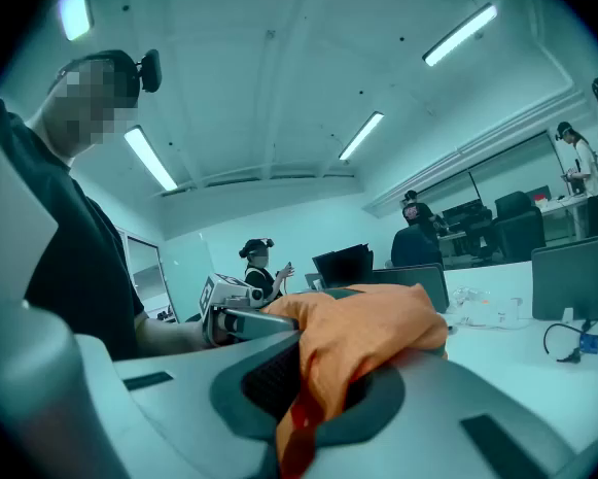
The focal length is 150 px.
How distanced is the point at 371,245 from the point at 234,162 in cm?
349.0

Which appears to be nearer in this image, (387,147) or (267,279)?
(267,279)

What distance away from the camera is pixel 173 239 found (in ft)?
8.307

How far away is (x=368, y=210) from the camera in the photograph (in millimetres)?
3866

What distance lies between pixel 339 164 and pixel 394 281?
3702 mm

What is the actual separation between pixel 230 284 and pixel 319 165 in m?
3.946

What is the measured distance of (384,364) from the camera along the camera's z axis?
55 millimetres

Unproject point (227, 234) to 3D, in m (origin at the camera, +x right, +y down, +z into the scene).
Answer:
(-1.345, -0.107, 2.830)

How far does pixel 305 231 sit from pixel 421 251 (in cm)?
229.9

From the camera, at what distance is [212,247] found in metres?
2.679

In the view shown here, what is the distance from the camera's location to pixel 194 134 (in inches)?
75.32

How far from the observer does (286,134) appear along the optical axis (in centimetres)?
253.3

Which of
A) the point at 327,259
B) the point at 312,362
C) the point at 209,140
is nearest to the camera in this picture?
the point at 312,362

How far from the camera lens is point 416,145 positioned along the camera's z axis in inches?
97.43

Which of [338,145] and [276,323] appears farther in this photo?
[338,145]

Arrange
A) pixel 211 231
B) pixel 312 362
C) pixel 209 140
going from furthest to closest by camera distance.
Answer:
pixel 211 231 → pixel 209 140 → pixel 312 362

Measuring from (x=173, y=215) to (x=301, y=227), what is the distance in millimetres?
2620

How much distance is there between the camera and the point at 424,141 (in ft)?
7.516

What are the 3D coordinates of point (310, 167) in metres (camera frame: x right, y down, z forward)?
(0.263, -1.789, 3.676)

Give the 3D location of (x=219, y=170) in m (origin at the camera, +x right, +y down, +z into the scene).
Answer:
(-1.593, -1.391, 2.850)

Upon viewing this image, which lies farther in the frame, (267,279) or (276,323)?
(267,279)

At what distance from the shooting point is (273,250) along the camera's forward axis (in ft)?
9.597

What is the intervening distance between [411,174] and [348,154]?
131.7 cm
